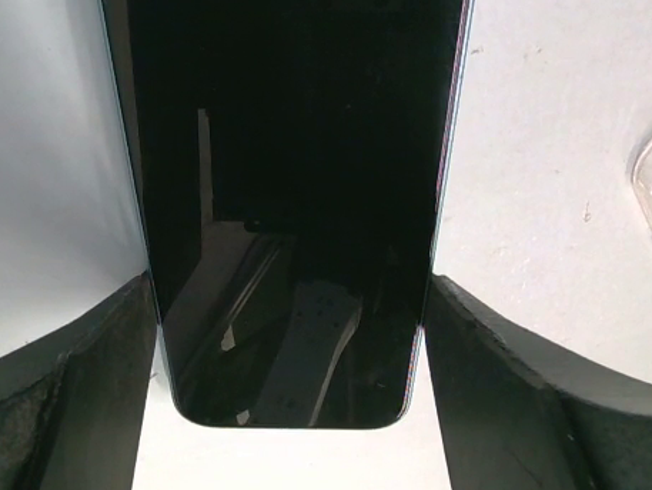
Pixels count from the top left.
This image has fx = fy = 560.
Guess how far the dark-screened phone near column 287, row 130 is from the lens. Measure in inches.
4.6 inches.
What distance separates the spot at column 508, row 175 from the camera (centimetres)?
16.8 centimetres.
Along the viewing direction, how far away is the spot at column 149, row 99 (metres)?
0.111 metres.
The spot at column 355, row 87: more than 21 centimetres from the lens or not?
No.
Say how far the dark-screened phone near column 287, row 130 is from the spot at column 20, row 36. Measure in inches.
2.2 inches.
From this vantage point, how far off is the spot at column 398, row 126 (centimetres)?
11.9 centimetres.
